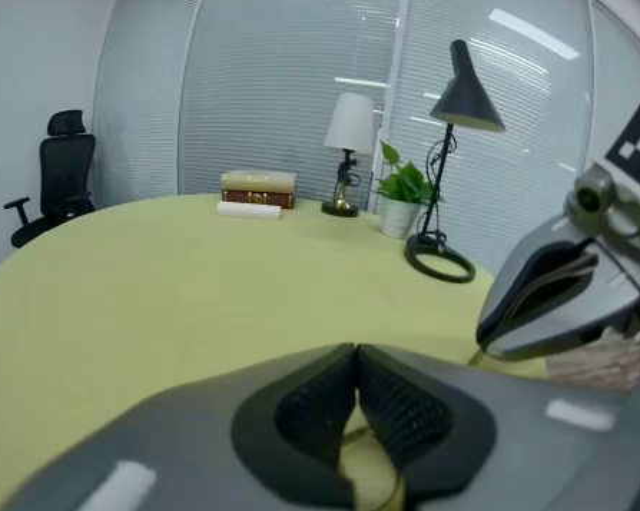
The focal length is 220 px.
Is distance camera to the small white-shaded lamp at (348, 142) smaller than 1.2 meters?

Yes.

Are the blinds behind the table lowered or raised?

Lowered

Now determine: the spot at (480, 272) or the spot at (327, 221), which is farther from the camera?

spot at (327, 221)

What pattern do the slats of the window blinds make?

They make a pattern of thin, closely spaced horizontal lines.

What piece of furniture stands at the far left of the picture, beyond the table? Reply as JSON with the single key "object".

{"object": "office chair"}

